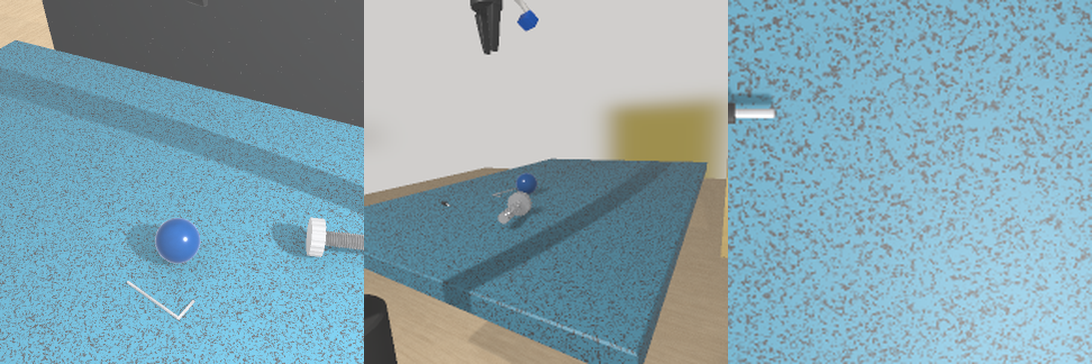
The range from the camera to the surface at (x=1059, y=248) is 52.2 centimetres.
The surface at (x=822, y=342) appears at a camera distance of 55.0 centimetres.
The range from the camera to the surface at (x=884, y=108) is 47.5 centimetres.
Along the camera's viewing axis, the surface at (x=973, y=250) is 52.1 centimetres out.
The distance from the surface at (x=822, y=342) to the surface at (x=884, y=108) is 14.5 centimetres.
